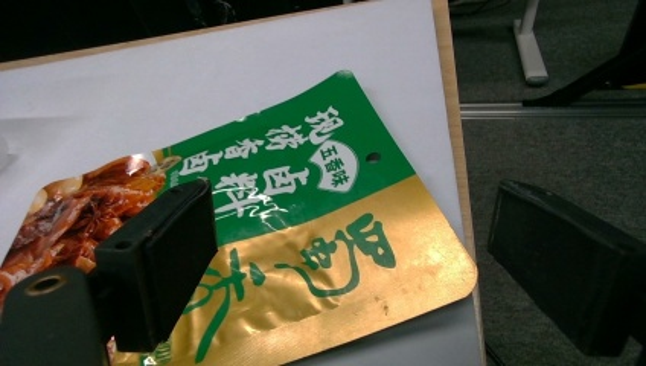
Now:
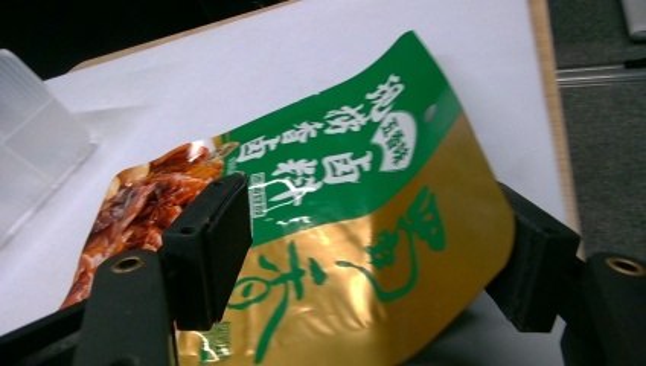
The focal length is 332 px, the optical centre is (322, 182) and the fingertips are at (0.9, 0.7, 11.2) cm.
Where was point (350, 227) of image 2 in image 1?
[288, 234]
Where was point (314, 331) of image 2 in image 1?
[254, 328]
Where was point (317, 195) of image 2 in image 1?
[258, 206]
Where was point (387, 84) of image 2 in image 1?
[326, 114]
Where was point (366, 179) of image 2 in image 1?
[303, 191]
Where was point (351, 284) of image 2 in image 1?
[288, 283]
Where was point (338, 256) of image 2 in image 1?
[277, 260]
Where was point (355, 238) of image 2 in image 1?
[293, 244]
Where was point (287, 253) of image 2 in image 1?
[228, 259]
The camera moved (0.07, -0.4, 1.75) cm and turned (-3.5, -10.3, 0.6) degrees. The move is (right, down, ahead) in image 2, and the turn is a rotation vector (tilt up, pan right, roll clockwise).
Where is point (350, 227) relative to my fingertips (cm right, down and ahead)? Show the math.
In image 1: (288, 234)
Lens distortion: small
With the camera's turn undone = (288, 234) rotated by (3.5, 10.3, -0.6) degrees = (348, 213)
Parallax in y = 213 − 227 = -14 px
Pixels from centre = 213 − 182 = 31 px
Depth = (focal length × move down − pixels from centre × move ahead) / parallax = (332 × (-0.4) − 31 × 1.75) / (-14) = (-132.8 − 54.25) / (-14) = -187.05 / (-14) = 13.4 cm
Right of the camera = (x − centre x) × depth / focal length = (350 − 322) × 13.4 / 332 = 1.1 cm
Down from the camera = (y − centre y) × depth / focal length = (227 − 182) × 13.4 / 332 = 1.8 cm
Offset = (right, down, depth) − fingertips = (1.1, 1.8, 13.4) − (0.9, 0.7, 11.2) = (0.2, 1.1, 2.2) cm
Would the fingertips close on that exact spot? no
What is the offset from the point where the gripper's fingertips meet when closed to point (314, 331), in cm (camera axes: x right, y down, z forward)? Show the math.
In image 1: (254, 328)
Lens distortion: small
With the camera's turn undone = (254, 328) rotated by (3.5, 10.3, -0.6) degrees = (317, 302)
Parallax in y = 302 − 331 = -29 px
Pixels from centre = 302 − 182 = 120 px
Depth = (focal length × move down − pixels from centre × move ahead) / parallax = (332 × (-0.4) − 120 × 1.75) / (-29) = (-132.8 − 210) / (-29) = -342.8 / (-29) = 11.8 cm
Right of the camera = (x − centre x) × depth / focal length = (314 − 322) × 11.8 / 332 = -0.3 cm
Down from the camera = (y − centre y) × depth / focal length = (331 − 182) × 11.8 / 332 = 5.3 cm
Offset = (right, down, depth) − fingertips = (-0.3, 5.3, 11.8) − (0.9, 0.7, 11.2) = (-1.2, 4.6, 0.6) cm
Would the fingertips close on that exact spot? no
